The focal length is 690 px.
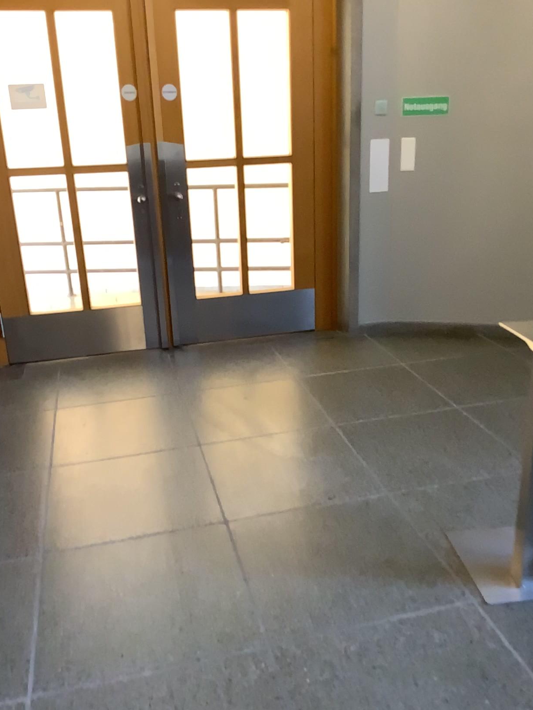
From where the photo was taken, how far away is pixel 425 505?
2.77m

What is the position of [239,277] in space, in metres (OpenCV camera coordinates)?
(-0.18, -0.53, 4.67)

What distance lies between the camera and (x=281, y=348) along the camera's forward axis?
4554 millimetres

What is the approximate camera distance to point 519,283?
14.8 ft

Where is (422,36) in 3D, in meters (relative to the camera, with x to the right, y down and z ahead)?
(0.96, -1.97, 4.21)

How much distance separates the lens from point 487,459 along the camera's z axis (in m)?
3.09

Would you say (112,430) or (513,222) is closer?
(112,430)

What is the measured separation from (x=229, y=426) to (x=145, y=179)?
69.1 inches

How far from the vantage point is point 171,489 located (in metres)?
2.96

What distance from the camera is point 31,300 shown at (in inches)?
174

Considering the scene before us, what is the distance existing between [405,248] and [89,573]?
10.2 ft

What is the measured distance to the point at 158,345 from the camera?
4.62 meters

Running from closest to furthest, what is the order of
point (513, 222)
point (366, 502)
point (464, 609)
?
point (464, 609) < point (366, 502) < point (513, 222)

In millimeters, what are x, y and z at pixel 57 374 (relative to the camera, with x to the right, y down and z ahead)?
(-1283, 123, 4247)

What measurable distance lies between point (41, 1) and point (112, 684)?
11.7ft

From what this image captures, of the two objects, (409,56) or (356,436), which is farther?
(409,56)

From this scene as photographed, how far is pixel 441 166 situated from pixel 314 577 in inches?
119

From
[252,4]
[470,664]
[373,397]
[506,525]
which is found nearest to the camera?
[470,664]

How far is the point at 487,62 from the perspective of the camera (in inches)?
164

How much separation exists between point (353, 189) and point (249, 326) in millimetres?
1163

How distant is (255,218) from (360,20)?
137 centimetres

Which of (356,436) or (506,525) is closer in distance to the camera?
(506,525)

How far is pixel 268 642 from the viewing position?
211 centimetres
